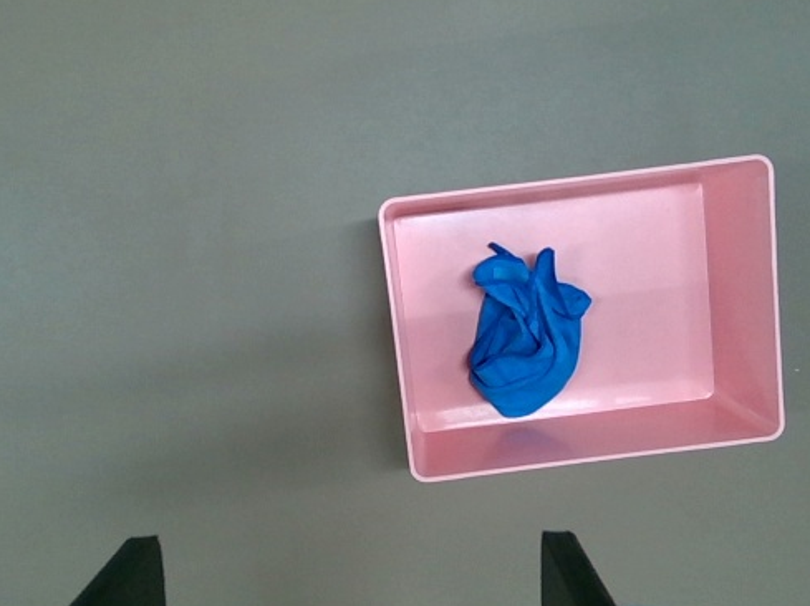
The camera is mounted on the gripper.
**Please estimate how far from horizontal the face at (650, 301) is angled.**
About 1 deg

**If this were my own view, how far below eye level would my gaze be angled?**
About 83 deg

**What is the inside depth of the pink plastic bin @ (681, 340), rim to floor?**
About 3.3 inches

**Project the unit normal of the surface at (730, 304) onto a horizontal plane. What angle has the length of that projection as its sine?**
About 81 deg

